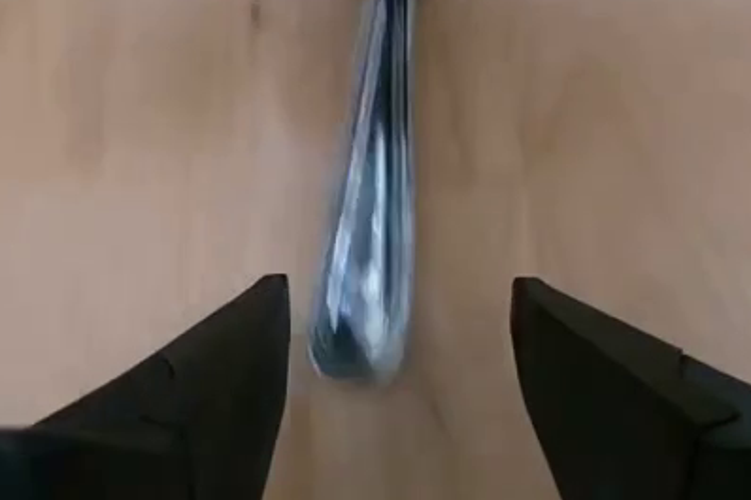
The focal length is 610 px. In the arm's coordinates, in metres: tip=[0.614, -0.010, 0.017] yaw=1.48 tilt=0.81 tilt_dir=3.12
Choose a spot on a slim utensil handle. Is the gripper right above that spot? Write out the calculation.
Slim utensil handle: pixel (370, 210)
Going straight down, the gripper lands at: (412, 315)
Gap right in the picture ≈ -0.008 m
Gap up in the picture ≈ 0.021 m
Picture right, in the arm's axes = (cos(yaw), sin(yaw)) = (cos(1.48), sin(1.48)) = (0.091, 0.996)
Picture up, in the arm's axes = (-sin(yaw), cos(yaw)) = (-0.996, 0.091)
Move = gap right · picture right + gap up · picture up = -0.008 · (0.091, 0.996) + 0.021 · (-0.996, 0.091) = (-0.022, -0.006) m
New position = tip + move = (0.614, -0.010) + (-0.022, -0.006) = (0.592, -0.016) m
Distance to move = √((-0.022)² + (-0.006)²) = 0.023 m
Lined up (within 0.02 m)? 0.023 ≥ 0.02, so no
